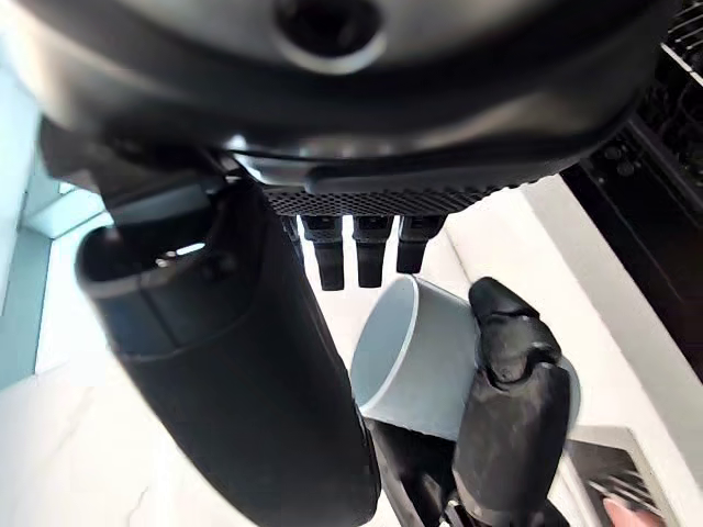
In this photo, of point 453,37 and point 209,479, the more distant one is point 209,479.
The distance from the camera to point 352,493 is eight centimetres.
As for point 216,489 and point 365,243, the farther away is point 365,243.
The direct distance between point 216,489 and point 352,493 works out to three centimetres.
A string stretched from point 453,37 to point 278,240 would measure four centimetres.
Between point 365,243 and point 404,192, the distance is eight centimetres.
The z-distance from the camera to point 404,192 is eight centimetres.
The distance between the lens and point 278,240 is six centimetres.
